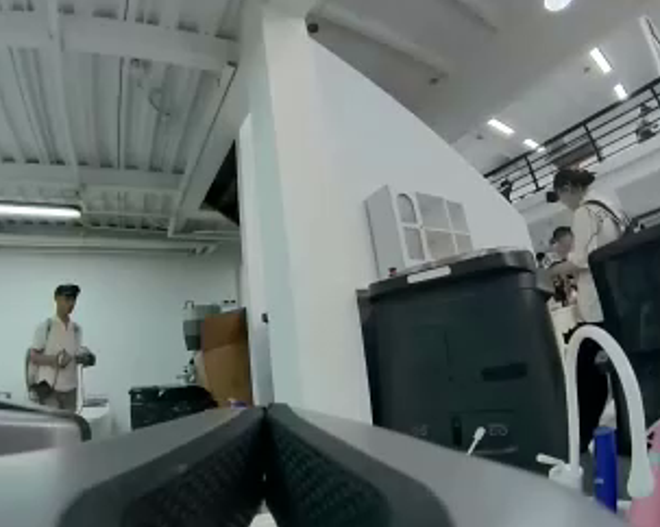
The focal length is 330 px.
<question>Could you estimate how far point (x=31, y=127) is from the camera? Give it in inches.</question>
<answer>71.6 in</answer>
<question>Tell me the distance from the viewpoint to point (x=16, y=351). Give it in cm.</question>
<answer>264.4 cm</answer>
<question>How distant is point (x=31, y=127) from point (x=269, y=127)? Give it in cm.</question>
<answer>226.3 cm</answer>
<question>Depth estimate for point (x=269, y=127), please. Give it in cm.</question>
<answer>114.2 cm</answer>
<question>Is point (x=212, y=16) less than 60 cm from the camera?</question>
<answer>no</answer>
